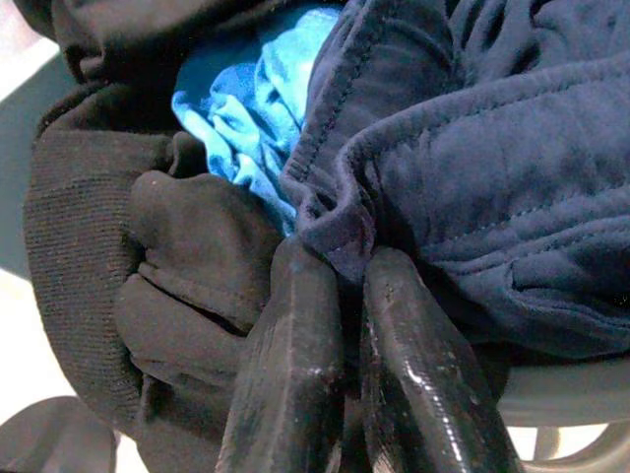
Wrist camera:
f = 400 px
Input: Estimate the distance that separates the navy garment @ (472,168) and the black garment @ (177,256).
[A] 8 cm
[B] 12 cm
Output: A
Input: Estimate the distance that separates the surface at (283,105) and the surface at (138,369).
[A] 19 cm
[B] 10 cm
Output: B
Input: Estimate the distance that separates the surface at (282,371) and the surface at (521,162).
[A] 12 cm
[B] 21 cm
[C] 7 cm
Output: C
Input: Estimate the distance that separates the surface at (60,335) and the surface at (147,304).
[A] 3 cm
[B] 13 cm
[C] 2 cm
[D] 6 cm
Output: A
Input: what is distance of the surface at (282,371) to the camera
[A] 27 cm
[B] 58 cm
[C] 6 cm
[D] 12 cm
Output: C
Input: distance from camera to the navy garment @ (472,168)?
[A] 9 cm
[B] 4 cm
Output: A
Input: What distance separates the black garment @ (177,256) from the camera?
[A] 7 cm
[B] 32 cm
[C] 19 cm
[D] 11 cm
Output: D
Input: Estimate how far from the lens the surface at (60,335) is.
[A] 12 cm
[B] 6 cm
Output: A
